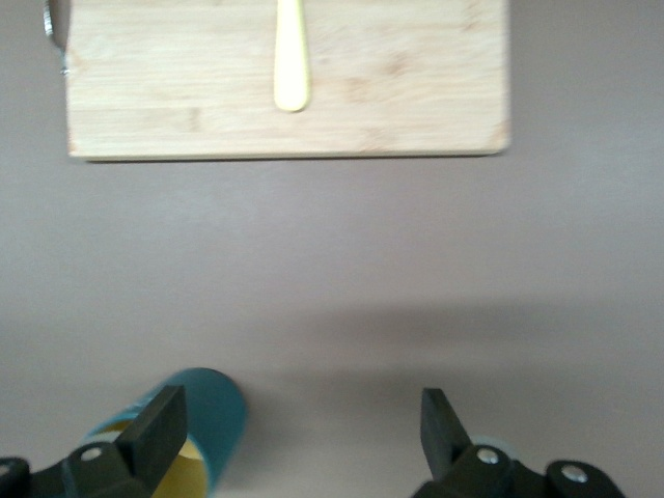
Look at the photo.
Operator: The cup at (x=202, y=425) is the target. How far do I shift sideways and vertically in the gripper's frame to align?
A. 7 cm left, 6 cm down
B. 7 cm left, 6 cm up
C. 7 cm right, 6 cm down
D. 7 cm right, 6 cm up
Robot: A
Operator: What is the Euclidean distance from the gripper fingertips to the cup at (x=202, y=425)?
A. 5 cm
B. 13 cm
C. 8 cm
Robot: B
